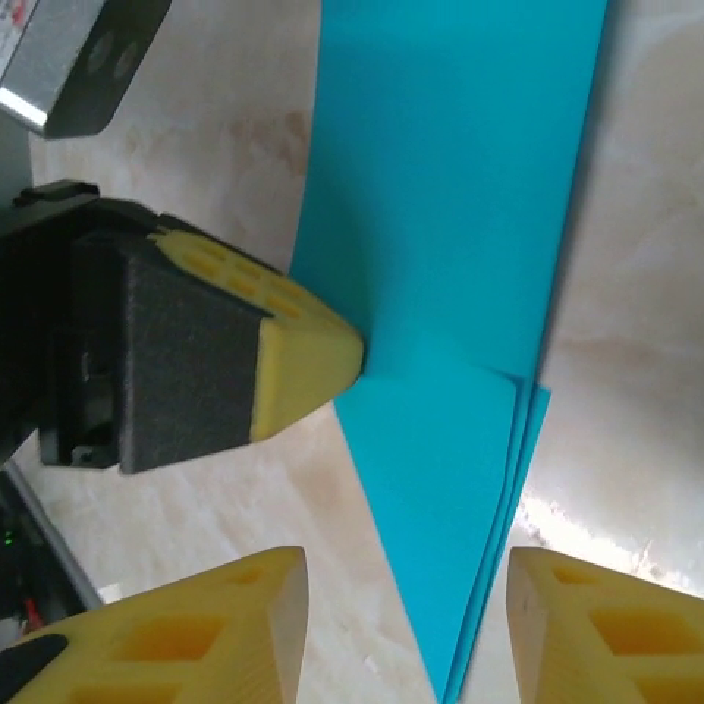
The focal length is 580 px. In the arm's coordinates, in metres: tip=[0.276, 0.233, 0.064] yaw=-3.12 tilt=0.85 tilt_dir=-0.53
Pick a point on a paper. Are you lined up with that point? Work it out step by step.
Paper: pixel (449, 191)
Going straight down, the gripper lands at: (570, 505)
Offset right in the image ≈ -0.033 m
Offset up in the image ≈ 0.077 m
Image right, in the arm's axes = (cos(yaw), sin(yaw)) = (cos(-3.12), sin(-3.12)) = (-1.000, -0.022)
Image up, in the arm's axes = (-sin(yaw), cos(yaw)) = (0.022, -1.000)
Move = offset right * image right + offset up * image up = -0.033 * (-1.000, -0.022) + 0.077 * (0.022, -1.000) = (0.035, -0.076) m
New position = tip + move = (0.276, 0.233) + (0.035, -0.076) = (0.311, 0.157) m
Distance to move = sqrt(0.035^2 + (-0.076)^2) = 0.084 m
Lined up (within 0.02 m)? 0.084 >= 0.02, so no
